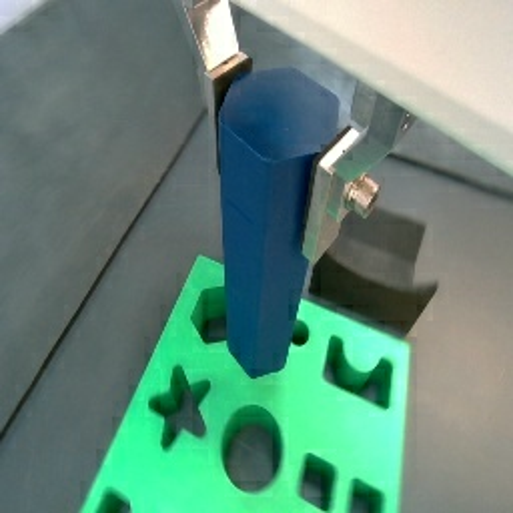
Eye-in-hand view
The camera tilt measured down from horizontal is 54°.
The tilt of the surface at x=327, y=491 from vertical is 6°.
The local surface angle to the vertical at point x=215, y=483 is 89°.
